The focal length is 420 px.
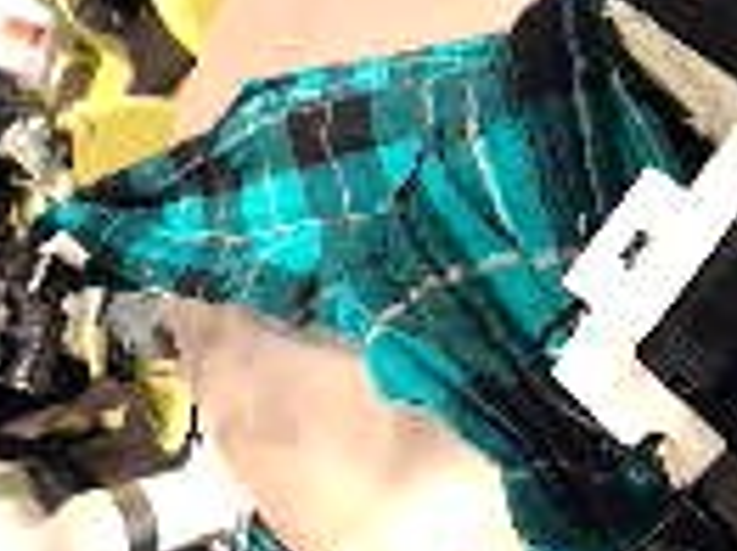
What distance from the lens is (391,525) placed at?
31.1cm

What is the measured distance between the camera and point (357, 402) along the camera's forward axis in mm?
342

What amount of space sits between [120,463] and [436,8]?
1911mm

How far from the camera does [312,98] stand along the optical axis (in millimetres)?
378

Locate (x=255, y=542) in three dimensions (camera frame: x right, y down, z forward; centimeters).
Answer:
(-16.1, 35.2, 49.6)

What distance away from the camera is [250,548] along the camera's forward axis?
0.502m

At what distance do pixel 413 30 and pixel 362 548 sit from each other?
457 millimetres

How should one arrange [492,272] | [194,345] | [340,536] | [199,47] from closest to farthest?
[492,272], [340,536], [194,345], [199,47]

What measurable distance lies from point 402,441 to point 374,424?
0.029 metres

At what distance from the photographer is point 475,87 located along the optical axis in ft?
0.921

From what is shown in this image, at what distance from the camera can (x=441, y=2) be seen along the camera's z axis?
1.112ft

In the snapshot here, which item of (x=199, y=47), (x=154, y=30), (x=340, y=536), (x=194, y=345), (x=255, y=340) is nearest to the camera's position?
(x=340, y=536)

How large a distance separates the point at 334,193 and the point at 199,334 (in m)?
0.252

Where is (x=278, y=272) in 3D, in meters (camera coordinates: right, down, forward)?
(-0.082, -0.004, 0.386)

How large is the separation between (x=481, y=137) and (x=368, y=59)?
156mm

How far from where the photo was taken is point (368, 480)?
327 millimetres

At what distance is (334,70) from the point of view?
1.258 ft

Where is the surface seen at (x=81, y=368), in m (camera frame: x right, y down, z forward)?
(-1.077, 0.308, 1.404)

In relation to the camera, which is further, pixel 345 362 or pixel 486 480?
pixel 345 362

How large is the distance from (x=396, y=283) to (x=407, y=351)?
52 millimetres

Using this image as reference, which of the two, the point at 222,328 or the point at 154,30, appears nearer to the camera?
the point at 222,328

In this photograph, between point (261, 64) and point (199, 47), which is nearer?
point (261, 64)

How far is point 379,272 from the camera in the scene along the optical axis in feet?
1.069
